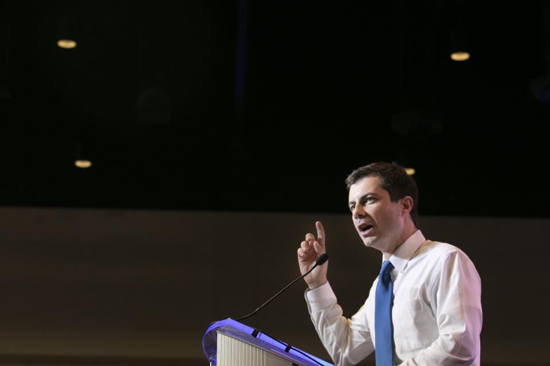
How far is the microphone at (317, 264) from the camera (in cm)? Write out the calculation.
Opposite edges: (238, 321), (328, 255)
Actual size parallel to the image plane ≈ 32.2 cm
Size in the image = √((328 − 238)² + (321 − 255)²) = 112 px
Focal length ≈ 2720 px
Distance from the camera = focal length × actual size / size in the image = 2720 × 32.2 / 112 = 782.0 cm
